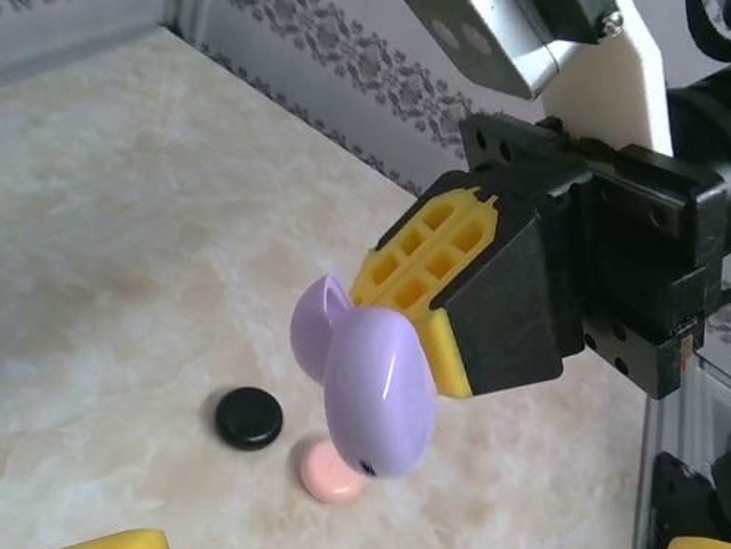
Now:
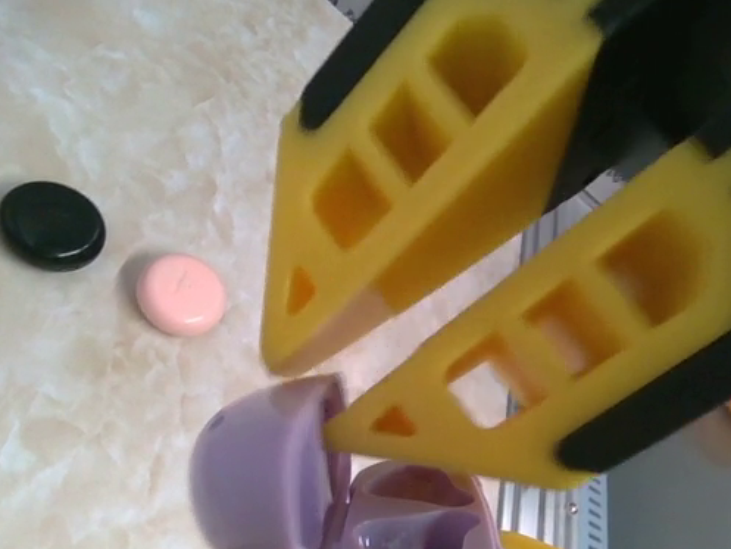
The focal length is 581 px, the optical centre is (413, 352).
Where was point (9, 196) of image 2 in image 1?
[224, 398]
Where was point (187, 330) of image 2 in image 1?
[336, 498]
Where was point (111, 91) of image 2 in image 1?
hidden
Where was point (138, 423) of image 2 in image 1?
out of view
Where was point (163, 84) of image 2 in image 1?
hidden
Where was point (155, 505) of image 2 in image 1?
out of view
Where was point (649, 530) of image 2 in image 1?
out of view
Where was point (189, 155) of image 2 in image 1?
hidden
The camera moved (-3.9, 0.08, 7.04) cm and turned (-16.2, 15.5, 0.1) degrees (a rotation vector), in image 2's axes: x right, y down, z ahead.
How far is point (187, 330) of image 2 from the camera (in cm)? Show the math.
Same point in image 1: (336, 498)
Lens distortion: small
Without the rotation = (336, 498) rotated by (16.2, -15.5, -0.1) degrees = (170, 335)
Shift in x = 170 - 187 = -17 px
Pixels from centre = 170 - 413 = -243 px
Depth = (focal length * move right - pixels from centre * move ahead) / shift = (581 * (-3.9) - (-243) * 7.04) / (-17) = (-2265.9 - (-1710.72)) / (-17) = -555.18 / (-17) = 32.7 cm
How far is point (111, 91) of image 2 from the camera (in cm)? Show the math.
Same point in image 1: hidden, so can't triangulate
Depth: about 36.4 cm
